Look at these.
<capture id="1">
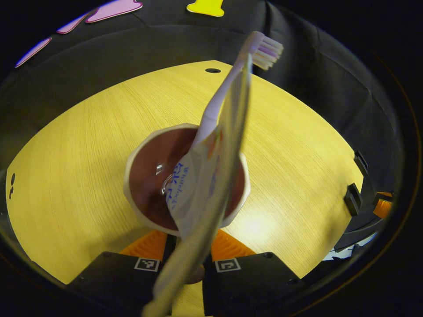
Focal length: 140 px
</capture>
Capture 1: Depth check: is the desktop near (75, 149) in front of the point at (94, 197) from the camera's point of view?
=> Nope
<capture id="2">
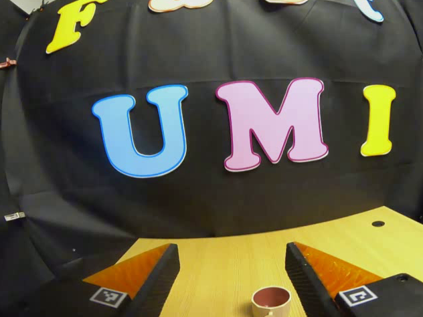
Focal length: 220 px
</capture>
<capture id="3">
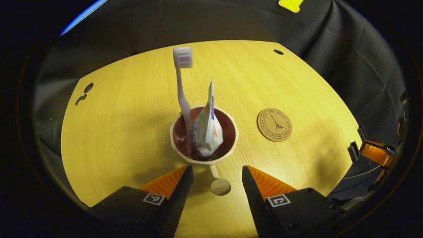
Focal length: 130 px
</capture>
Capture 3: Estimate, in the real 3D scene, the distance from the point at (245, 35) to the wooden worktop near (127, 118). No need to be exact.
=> roughly 0.57 metres
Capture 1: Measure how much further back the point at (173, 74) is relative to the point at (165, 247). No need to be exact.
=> Around 0.28 metres deeper.
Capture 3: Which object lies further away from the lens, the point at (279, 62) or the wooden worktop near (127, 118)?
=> The farther one is the point at (279, 62).
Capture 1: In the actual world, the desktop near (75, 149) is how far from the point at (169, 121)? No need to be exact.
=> I'd say 0.21 metres.
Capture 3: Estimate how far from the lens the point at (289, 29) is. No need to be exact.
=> The point at (289, 29) sits about 0.38 metres away.
